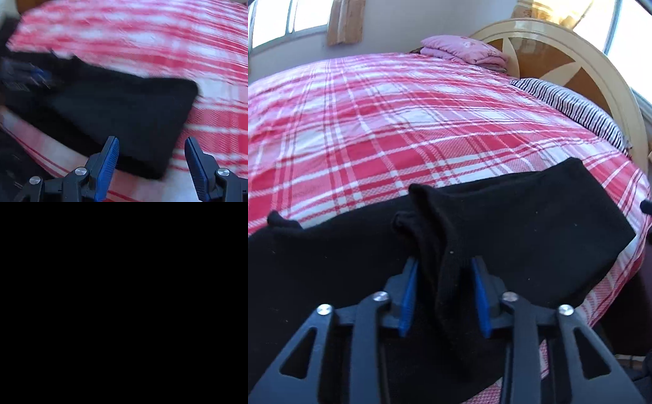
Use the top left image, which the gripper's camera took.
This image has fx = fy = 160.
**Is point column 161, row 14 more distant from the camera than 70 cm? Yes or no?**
no

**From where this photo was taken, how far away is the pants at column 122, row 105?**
22.1 cm

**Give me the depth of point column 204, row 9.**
65.5 cm

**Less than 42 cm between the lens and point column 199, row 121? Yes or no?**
yes

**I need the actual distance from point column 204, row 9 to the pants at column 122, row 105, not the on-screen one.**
75.6 cm

